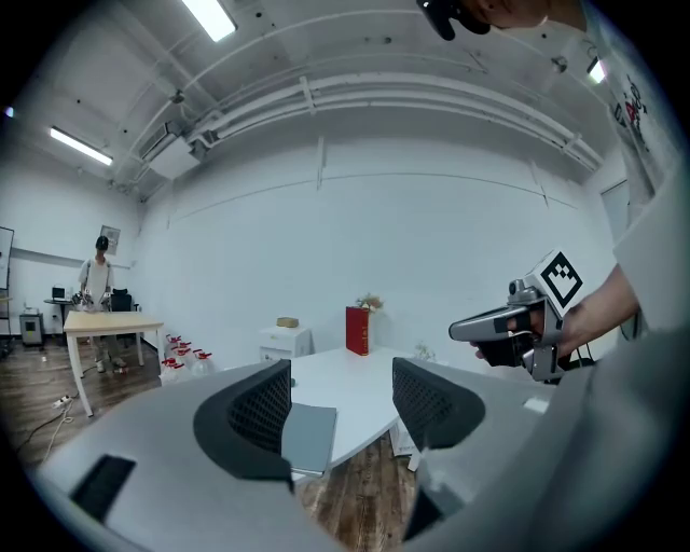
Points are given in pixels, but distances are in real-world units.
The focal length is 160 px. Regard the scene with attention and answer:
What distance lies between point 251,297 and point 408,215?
1574mm

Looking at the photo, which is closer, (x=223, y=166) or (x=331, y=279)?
(x=331, y=279)

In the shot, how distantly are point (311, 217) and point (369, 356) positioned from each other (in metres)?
1.194

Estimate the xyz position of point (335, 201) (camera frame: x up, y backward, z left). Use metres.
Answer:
(0.671, -1.368, 0.068)

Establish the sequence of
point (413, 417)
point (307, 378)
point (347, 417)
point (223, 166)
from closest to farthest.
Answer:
1. point (413, 417)
2. point (347, 417)
3. point (307, 378)
4. point (223, 166)

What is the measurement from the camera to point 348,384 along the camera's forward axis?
57.7 centimetres

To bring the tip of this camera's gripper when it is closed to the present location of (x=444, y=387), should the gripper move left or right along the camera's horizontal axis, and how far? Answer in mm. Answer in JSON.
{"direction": "right", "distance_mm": 33}

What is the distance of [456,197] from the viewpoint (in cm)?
120.4

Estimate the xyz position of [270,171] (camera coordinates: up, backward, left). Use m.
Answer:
(1.175, -1.555, 0.821)

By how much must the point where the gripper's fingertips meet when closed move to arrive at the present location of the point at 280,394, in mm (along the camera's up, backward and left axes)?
(-12, 34, 43)

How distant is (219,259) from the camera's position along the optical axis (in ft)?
5.061

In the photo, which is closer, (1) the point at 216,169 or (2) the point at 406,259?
(2) the point at 406,259

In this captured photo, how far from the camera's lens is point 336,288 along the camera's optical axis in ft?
4.220

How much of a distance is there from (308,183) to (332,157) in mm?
385

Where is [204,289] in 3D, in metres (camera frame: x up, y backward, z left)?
(-0.147, -1.551, 1.608)

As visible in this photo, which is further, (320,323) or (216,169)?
(216,169)

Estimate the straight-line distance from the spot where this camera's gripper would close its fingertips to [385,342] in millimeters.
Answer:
1207

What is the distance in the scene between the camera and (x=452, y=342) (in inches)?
43.28

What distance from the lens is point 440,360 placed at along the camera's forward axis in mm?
1093

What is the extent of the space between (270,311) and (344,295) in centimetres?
68.6

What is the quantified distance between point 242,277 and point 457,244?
1971 millimetres

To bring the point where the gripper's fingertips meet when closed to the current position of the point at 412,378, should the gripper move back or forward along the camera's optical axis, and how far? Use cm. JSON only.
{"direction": "back", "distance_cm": 3.7}

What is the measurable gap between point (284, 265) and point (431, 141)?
1967 mm

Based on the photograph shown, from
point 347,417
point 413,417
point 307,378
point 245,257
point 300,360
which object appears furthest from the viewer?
point 245,257

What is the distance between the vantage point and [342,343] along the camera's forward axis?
4.059 ft

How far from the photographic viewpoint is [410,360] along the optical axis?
0.090m

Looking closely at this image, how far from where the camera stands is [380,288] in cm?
123.2
